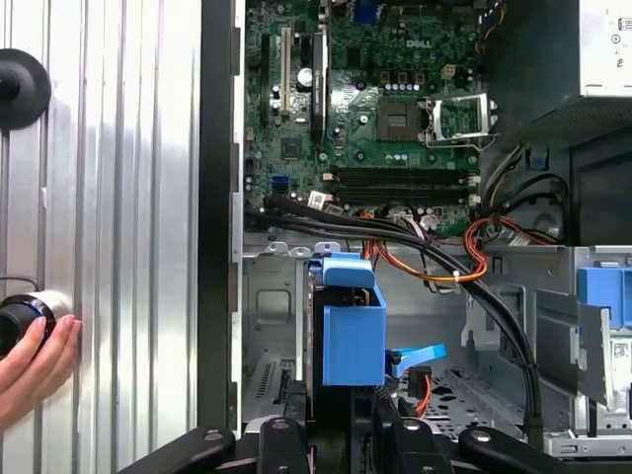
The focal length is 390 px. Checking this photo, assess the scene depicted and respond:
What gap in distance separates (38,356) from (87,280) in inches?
3.28

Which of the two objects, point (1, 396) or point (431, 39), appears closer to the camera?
point (1, 396)

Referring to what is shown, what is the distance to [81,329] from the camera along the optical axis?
1.339ft

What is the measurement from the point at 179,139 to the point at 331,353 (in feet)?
1.182

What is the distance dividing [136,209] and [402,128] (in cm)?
29.1

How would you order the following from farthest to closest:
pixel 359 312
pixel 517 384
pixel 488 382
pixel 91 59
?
1. pixel 91 59
2. pixel 488 382
3. pixel 517 384
4. pixel 359 312

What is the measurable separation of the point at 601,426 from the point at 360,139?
0.309 metres

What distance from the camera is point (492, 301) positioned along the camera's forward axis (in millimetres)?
314

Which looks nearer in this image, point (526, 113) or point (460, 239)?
point (526, 113)

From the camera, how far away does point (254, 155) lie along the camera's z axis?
0.398 meters

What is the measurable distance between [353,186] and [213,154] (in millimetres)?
184

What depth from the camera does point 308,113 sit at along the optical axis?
1.315 ft

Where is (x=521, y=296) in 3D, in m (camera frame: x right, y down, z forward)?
(0.173, 0.046, 0.326)

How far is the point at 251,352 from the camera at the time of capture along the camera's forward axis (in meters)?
0.406

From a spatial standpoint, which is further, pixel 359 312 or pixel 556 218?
pixel 556 218

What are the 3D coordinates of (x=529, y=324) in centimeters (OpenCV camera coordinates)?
(17.3, 6.7, 31.4)

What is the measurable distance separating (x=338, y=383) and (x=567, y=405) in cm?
23.7

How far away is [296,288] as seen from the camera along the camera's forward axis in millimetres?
411

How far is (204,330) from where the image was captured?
0.790 feet

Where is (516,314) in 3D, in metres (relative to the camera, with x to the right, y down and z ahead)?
(0.171, 0.062, 0.330)

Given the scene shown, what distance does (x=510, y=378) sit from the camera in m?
0.345

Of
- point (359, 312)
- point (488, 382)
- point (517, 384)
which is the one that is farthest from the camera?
point (488, 382)

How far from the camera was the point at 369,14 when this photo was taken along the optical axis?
15.77 inches
